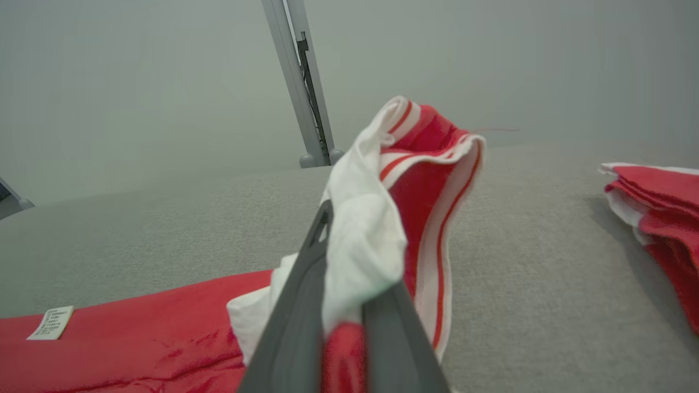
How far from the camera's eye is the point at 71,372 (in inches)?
6.06

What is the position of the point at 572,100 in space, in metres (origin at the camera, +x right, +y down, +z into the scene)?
(0.472, -0.194, 0.543)

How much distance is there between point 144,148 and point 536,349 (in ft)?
2.724

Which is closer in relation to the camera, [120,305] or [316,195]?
[120,305]

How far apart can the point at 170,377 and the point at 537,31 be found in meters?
0.696

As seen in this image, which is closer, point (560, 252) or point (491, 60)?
point (560, 252)

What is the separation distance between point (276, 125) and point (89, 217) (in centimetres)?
38.0

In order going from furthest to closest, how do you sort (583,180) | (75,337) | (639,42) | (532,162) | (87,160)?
(87,160) > (639,42) > (532,162) > (583,180) > (75,337)

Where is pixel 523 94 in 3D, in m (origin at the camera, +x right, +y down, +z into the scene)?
(0.367, -0.205, 0.547)

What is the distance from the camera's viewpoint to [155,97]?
1.943 ft

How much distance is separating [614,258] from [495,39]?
1.566ft

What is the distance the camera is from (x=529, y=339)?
0.145 m

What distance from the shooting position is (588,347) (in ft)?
0.445

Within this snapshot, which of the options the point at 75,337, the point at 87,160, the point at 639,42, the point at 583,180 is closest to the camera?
the point at 75,337

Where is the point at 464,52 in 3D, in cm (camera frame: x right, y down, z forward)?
(22.9, -27.4, 51.5)

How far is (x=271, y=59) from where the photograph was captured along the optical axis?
547mm

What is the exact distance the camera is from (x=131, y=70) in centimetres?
56.1

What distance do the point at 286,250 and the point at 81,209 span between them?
0.391m

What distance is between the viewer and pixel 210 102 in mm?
598

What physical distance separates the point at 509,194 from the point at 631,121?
0.584m

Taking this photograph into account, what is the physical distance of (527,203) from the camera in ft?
0.759

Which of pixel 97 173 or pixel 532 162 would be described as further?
pixel 97 173

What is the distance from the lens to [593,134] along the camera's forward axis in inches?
22.69
